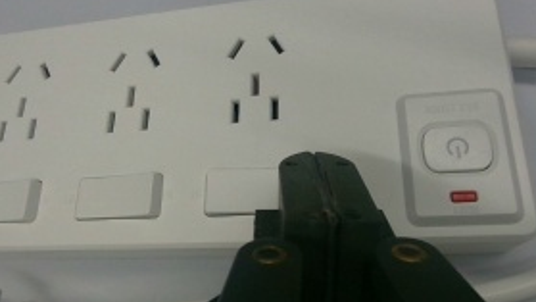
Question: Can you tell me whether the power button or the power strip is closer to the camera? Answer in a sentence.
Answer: The power button is nearer the lens.

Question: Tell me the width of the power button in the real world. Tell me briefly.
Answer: Roughly 1.8 cm.

